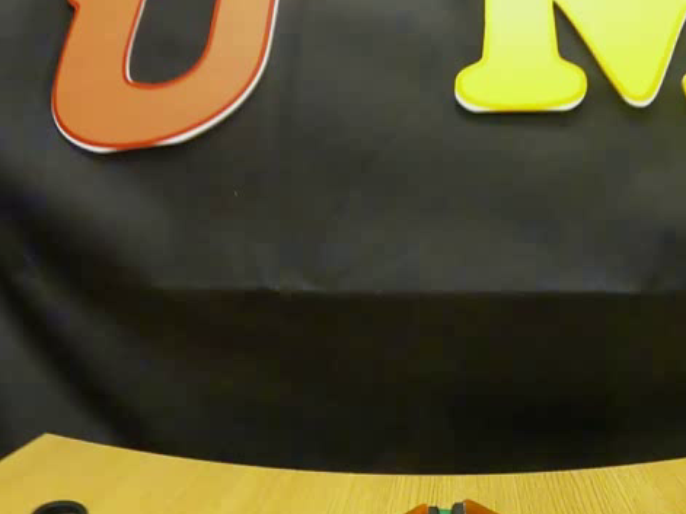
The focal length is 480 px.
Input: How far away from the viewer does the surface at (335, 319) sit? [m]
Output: It's 0.388 m away.
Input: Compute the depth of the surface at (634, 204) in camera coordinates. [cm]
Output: 31.4 cm, roughly.
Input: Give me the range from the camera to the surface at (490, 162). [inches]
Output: I'd estimate 13.9 in.
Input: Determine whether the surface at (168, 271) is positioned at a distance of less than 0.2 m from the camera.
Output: No.
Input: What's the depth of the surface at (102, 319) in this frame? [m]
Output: It's roughly 0.447 m from the lens.
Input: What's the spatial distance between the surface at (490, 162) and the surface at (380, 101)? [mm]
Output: Somewhere around 109 mm.
